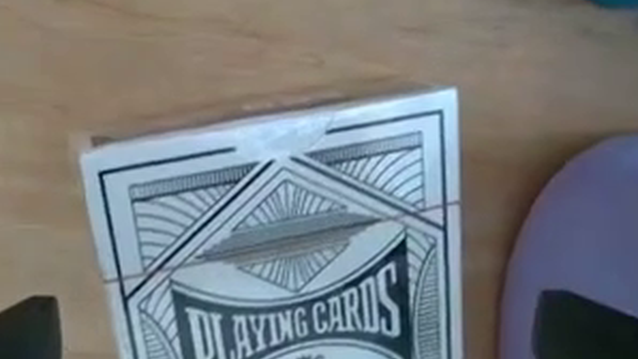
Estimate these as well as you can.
Input: In this picture, how far from the camera is the surface at (594, 165), in centimeters? Tell me briefly.
Output: About 14.2 cm from the camera.
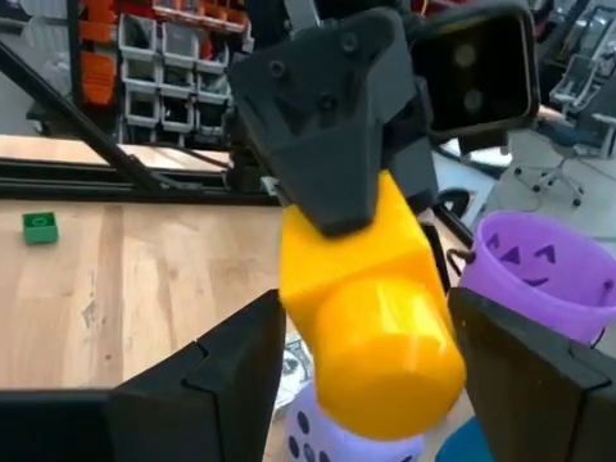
Input: In this picture, how far from the camera is the surface at (329, 226), in centimeters? Tell me briefly.
Output: About 9.2 cm from the camera.
